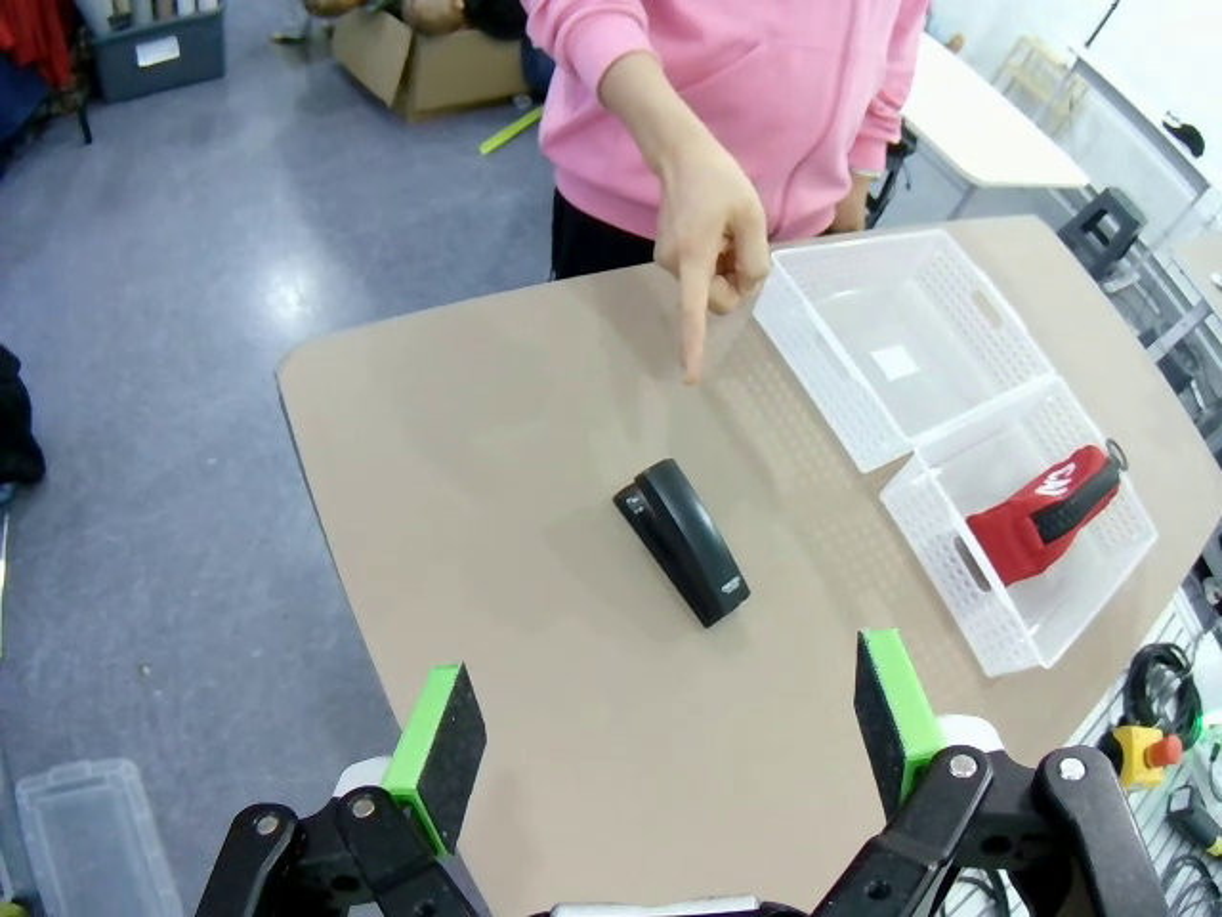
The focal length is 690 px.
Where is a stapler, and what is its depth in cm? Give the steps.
Location: (682, 541)
Opposite edges: (640, 475), (730, 610)
Span in the image = sqrt((730 - 640)^2 + (610 - 475)^2) = 162 px
Real span: about 11.1 cm
Distance from the camera = focal length * real span / span in the image = 690 * 11.1 / 162 = 47.3 cm
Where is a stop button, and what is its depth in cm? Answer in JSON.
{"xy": [1156, 751], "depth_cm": 60.2}
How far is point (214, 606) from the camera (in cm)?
119.6
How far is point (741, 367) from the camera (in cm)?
61.6
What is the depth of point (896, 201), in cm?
229.9
